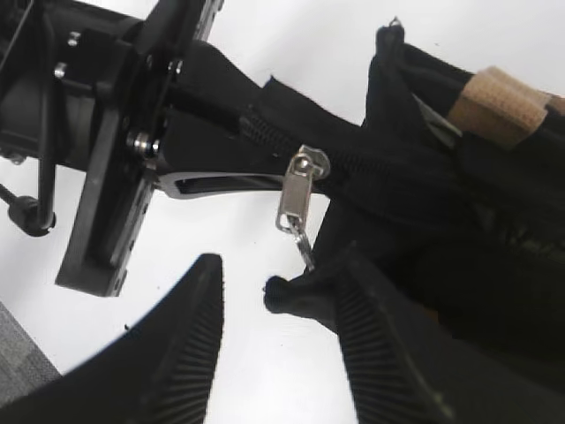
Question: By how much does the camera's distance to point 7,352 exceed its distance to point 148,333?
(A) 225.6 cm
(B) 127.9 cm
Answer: (B) 127.9 cm

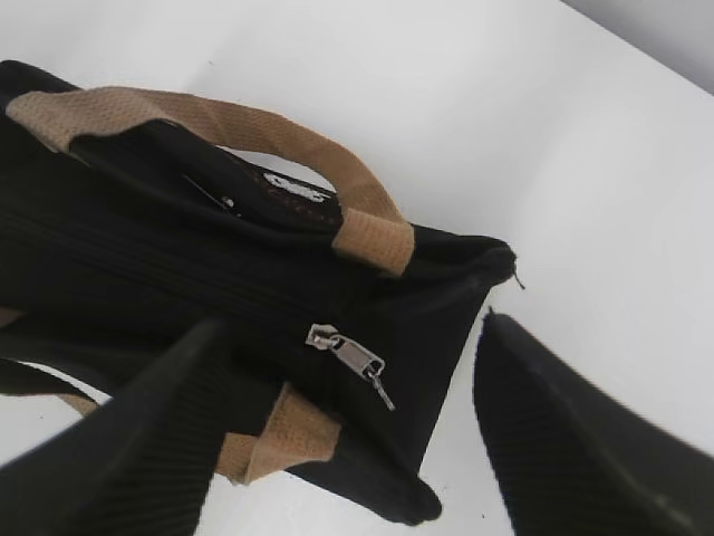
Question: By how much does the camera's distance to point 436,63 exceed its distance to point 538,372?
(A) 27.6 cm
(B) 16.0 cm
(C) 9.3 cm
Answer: (A) 27.6 cm

